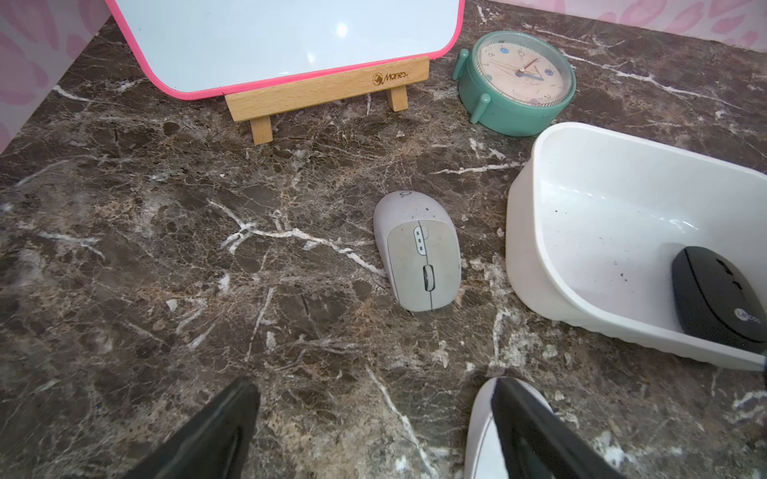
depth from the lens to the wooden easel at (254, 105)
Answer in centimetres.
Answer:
~22.6 centimetres.
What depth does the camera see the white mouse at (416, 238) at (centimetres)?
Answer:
~21.0 centimetres.
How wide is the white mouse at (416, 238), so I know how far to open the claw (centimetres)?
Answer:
~6.3 centimetres.
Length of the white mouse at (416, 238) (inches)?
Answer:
~3.9 inches.
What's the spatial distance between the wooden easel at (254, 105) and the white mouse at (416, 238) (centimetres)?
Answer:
~17.1 centimetres.
